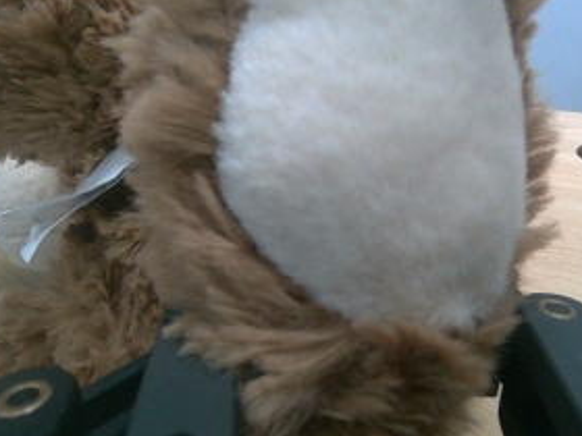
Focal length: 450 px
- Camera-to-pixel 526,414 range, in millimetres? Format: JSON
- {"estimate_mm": 67}
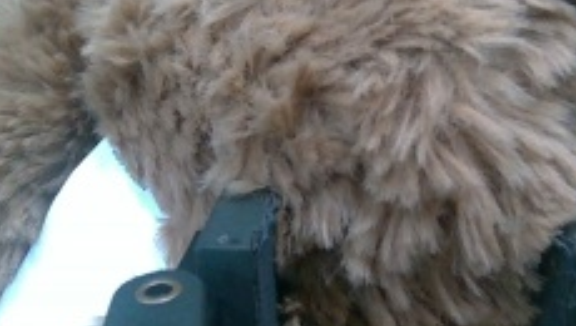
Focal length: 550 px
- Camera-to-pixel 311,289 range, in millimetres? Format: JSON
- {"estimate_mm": 84}
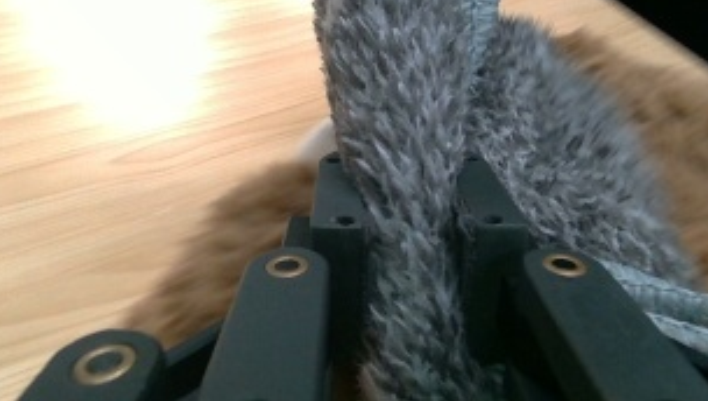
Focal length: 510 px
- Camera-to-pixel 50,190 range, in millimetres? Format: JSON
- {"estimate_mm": 227}
